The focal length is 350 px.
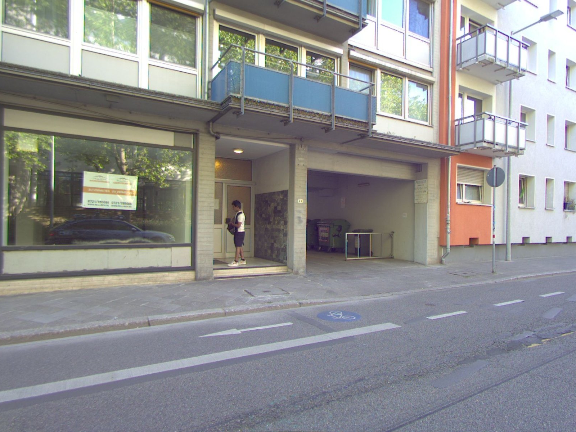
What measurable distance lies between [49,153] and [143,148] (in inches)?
216

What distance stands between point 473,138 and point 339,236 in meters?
6.35

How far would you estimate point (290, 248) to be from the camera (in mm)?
9472

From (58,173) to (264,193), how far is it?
1199cm

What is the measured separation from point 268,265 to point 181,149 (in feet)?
11.6

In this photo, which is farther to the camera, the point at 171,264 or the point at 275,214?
the point at 275,214

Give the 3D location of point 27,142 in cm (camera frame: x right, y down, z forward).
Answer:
(-508, -138, 699)

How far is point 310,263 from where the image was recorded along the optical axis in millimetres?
10719

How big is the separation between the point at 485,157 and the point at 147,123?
473 inches

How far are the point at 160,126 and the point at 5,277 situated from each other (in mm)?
4029

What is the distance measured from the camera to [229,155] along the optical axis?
36.7 feet

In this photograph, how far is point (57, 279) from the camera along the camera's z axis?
6907mm

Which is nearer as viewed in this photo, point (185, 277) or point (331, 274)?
point (185, 277)

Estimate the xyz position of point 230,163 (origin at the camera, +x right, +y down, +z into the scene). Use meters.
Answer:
(-1.80, -1.60, 11.26)

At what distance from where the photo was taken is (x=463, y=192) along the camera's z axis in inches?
530

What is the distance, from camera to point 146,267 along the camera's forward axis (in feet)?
25.4

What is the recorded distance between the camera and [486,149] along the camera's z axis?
12.6 meters

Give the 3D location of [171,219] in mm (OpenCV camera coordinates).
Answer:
(-3183, 84, 9760)

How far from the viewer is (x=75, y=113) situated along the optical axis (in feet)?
23.3

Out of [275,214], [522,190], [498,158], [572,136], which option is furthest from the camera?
[572,136]

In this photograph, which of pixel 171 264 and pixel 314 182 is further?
pixel 314 182

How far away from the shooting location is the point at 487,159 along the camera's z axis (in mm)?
13484

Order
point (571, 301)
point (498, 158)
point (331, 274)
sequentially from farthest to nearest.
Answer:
point (498, 158) → point (331, 274) → point (571, 301)
